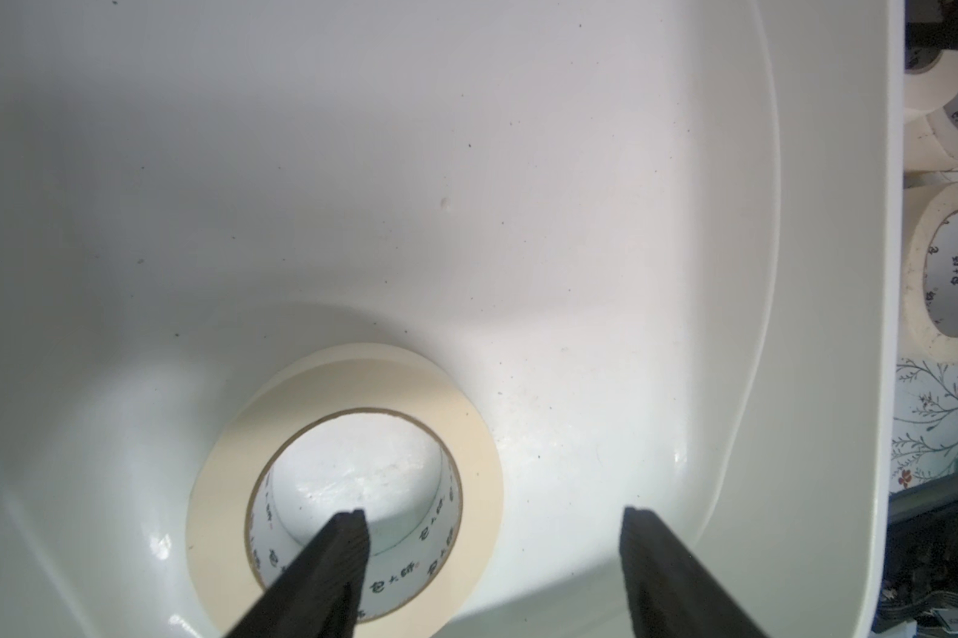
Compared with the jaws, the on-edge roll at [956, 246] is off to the right.
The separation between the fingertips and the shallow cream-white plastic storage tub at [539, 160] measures 16.4 centimeters.
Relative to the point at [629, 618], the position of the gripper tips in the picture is higher.
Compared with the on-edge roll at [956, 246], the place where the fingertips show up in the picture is lower.
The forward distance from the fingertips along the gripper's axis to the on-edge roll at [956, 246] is 21.5 centimeters.
